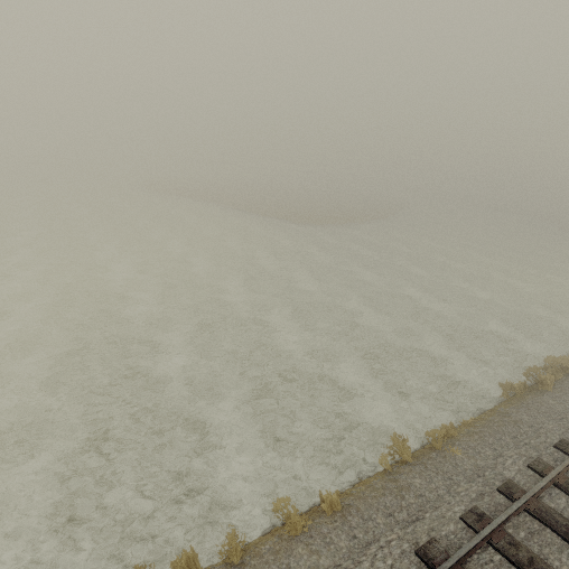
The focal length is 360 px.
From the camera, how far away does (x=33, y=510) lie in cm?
710

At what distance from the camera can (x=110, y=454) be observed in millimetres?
8684

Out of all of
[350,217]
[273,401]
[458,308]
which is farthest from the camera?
[350,217]

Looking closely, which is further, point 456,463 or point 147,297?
point 147,297

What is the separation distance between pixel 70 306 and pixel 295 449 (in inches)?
515

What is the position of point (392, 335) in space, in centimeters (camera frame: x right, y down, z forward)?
(496, 240, 1689)

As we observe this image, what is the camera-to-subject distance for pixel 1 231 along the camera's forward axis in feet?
92.7

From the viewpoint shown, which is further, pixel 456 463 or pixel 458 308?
pixel 458 308

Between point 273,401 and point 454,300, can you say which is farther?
point 454,300

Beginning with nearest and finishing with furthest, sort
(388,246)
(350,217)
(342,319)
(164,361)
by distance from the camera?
(164,361)
(342,319)
(388,246)
(350,217)

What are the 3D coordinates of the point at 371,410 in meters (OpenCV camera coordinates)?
(2.76, 4.08, 11.55)

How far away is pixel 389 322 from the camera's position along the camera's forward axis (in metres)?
18.3

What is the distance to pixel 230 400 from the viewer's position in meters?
11.2

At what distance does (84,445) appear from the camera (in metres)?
8.86

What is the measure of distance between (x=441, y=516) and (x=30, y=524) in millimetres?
8431

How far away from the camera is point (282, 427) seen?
33.9 feet

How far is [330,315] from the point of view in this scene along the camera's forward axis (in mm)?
18336
